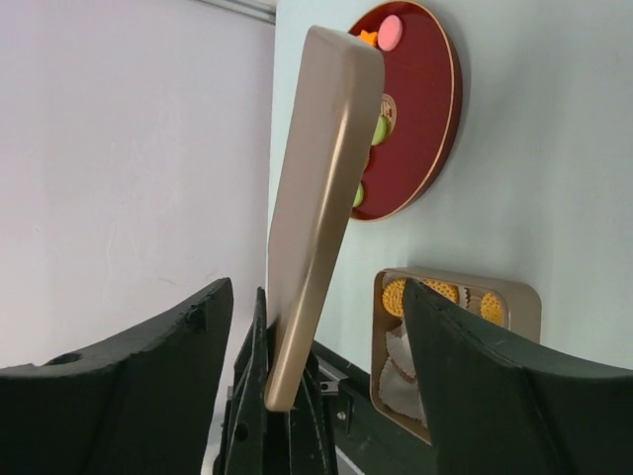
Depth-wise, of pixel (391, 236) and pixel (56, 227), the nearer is pixel (391, 236).
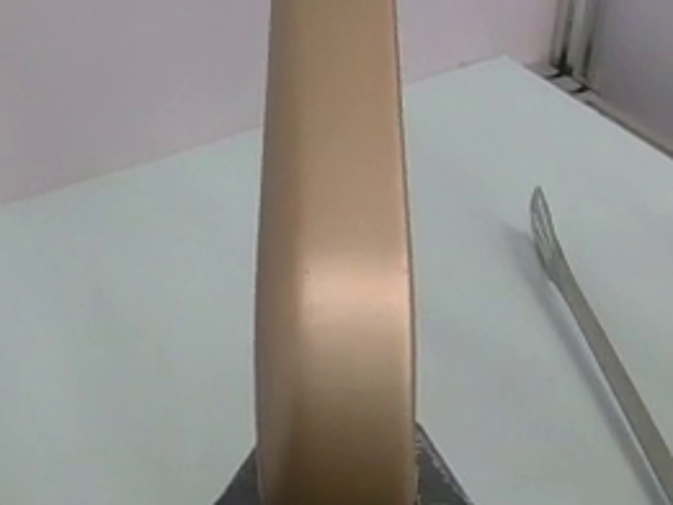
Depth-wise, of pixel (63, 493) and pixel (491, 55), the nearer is pixel (63, 493).
